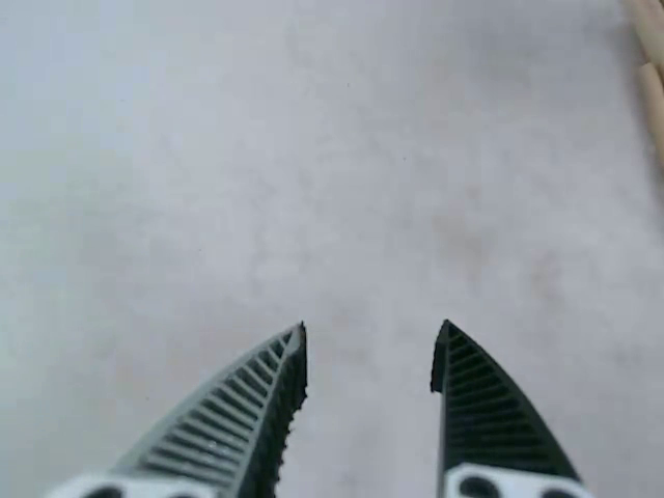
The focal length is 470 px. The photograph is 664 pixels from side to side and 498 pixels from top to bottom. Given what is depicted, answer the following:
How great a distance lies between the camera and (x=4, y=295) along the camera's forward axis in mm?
199

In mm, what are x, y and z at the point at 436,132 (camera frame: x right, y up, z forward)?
(38, 43, 172)

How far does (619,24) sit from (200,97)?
6.27 inches

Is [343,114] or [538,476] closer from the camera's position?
[538,476]

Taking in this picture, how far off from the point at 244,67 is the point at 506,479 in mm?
173

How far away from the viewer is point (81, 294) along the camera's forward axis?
191 mm

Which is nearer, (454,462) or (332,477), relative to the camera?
(454,462)

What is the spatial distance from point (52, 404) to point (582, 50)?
9.45 inches

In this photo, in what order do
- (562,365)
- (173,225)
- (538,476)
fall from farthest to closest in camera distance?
(173,225) → (562,365) → (538,476)

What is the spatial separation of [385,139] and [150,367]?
12.5 centimetres

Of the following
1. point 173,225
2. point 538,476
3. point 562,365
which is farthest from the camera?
point 173,225

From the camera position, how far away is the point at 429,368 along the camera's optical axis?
0.160m

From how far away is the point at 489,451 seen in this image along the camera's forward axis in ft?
0.275

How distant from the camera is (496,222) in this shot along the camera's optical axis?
163 millimetres

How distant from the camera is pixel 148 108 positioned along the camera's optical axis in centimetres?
19.8

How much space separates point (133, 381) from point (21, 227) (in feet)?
0.280

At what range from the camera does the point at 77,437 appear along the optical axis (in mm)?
182

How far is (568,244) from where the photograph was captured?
6.20 inches

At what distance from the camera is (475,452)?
0.084 meters

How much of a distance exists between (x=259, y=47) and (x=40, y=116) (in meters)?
0.104

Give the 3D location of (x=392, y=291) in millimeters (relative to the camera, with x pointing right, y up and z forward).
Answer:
(21, -15, 167)

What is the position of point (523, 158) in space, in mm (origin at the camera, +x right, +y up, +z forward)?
(67, 32, 164)

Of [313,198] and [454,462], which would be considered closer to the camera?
[454,462]
